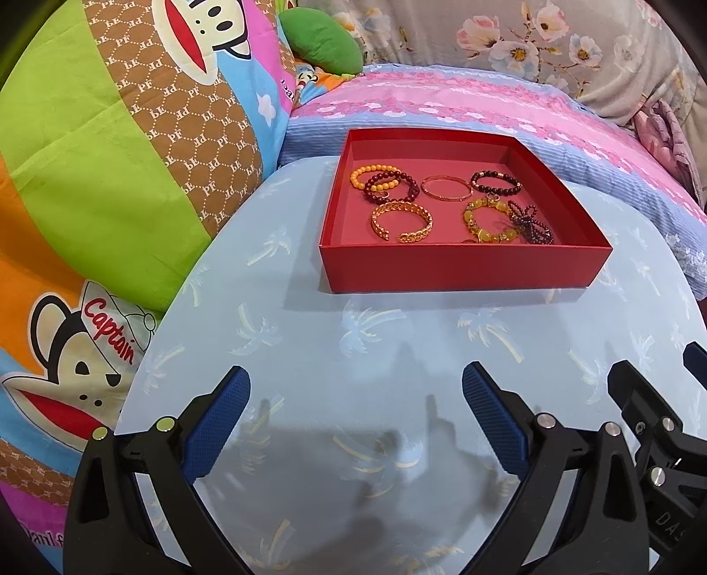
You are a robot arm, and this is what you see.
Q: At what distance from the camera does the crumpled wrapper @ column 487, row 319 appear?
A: not visible
